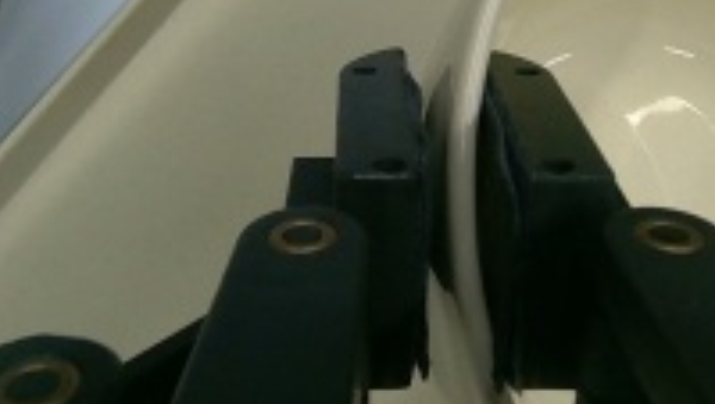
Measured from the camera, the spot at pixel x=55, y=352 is 65 mm away.
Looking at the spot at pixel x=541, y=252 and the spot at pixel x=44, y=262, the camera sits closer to the spot at pixel x=541, y=252.
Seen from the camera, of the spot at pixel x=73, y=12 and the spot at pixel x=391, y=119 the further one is the spot at pixel x=73, y=12.
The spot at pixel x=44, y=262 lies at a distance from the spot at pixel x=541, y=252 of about 171 mm.
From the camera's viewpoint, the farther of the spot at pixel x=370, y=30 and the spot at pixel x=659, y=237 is the spot at pixel x=370, y=30.
